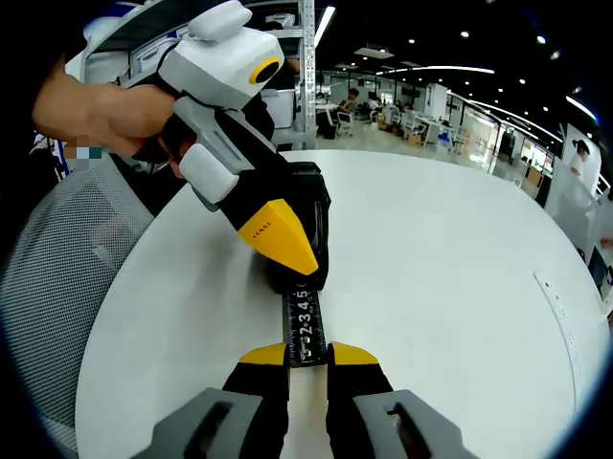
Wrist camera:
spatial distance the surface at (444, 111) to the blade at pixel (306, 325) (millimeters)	5872
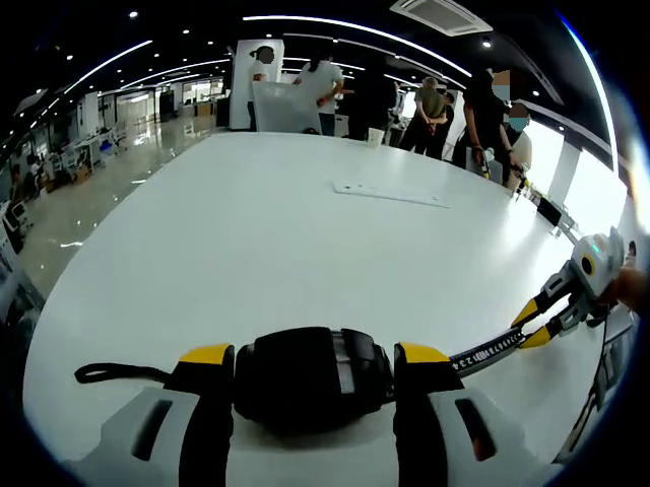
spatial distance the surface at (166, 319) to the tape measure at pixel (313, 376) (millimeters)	174
